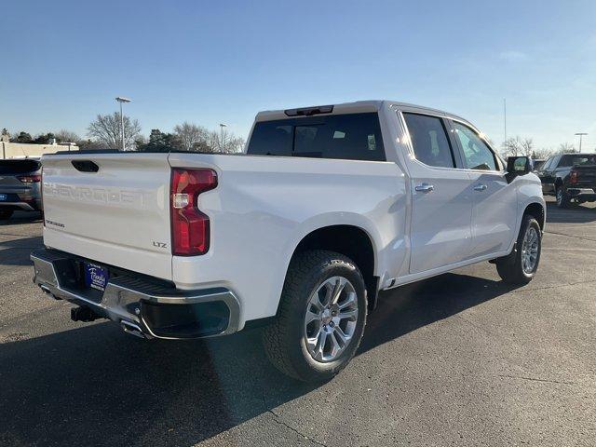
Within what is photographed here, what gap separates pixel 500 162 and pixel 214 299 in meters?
4.15

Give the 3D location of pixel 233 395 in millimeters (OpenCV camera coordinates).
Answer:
(-428, 1136, 3111)

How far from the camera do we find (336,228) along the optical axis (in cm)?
332

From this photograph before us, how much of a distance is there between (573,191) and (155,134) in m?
20.8

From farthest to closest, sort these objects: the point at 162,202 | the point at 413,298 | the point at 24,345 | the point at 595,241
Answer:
1. the point at 595,241
2. the point at 413,298
3. the point at 24,345
4. the point at 162,202

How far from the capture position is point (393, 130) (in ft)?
12.9

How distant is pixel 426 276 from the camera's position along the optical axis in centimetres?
422

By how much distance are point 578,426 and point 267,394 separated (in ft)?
6.23

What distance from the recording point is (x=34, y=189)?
36.9 feet

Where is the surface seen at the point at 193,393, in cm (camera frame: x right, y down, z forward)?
(-70, 113, 313)

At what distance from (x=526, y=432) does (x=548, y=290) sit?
350 cm

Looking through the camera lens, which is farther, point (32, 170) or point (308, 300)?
point (32, 170)

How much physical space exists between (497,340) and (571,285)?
101 inches

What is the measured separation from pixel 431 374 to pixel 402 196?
4.46 feet

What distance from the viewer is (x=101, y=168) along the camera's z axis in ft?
9.62

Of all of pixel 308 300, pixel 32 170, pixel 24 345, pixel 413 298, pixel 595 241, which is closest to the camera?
pixel 308 300

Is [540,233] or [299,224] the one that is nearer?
[299,224]

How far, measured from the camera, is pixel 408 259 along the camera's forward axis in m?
3.89

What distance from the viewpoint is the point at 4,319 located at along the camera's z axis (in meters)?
4.53

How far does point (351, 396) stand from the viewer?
10.3 feet

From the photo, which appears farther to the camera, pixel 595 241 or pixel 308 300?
pixel 595 241

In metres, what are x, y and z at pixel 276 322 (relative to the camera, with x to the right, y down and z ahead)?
(-0.14, 0.62, 2.96)

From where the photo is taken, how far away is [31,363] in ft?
11.6
